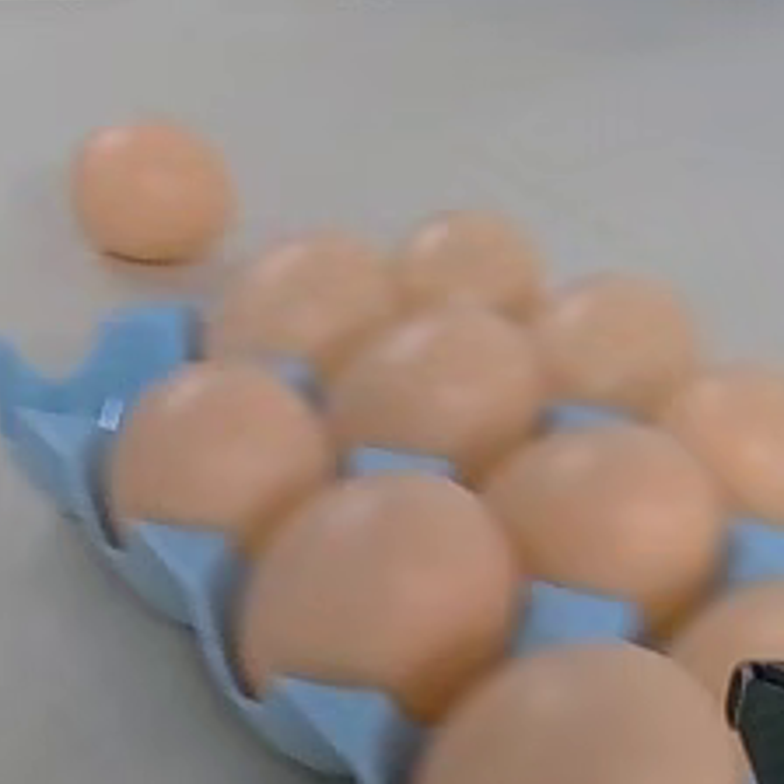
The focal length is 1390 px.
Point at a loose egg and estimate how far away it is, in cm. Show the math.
Location: (148, 190)
Edge pixels: (71, 194), (236, 194)
Size in pixels = 236 - 71 = 165 px
True size ≈ 5.0 cm
Distance = focal length × true size / size in pixels = 1390 × 5.0 / 165 = 42.1 cm
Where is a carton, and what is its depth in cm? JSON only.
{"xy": [176, 575], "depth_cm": 23.0}
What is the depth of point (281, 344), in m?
0.299
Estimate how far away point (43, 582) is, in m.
0.282
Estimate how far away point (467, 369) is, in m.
0.268
